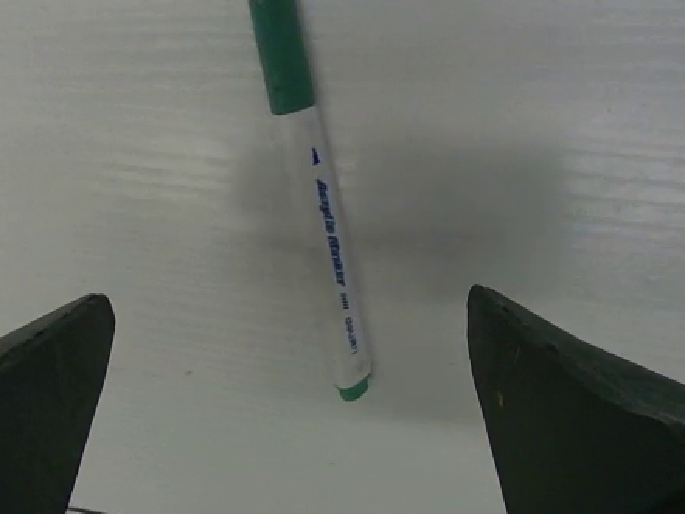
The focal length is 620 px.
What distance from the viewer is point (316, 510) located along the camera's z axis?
0.24 m

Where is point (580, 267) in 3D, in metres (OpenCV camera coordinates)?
(0.068, 0.003, 0.181)

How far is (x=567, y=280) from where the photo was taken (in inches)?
7.19

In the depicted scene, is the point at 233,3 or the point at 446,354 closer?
the point at 233,3

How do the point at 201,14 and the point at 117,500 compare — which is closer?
the point at 201,14

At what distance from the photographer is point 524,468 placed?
4.47 inches

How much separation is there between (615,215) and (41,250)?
187 mm

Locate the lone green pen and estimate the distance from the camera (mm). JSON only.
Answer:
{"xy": [326, 230], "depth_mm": 188}

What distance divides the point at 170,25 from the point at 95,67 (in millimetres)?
29

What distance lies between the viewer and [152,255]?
0.20 meters

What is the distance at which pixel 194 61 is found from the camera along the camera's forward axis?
0.17 m

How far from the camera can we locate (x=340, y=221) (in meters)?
0.19

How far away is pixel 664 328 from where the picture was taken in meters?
0.18

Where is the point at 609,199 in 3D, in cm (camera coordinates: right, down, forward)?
(7.3, -1.6, 17.1)

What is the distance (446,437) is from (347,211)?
86 millimetres

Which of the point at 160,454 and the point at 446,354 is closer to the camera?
the point at 446,354

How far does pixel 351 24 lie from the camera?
0.16m

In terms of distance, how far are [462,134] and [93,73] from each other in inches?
4.43
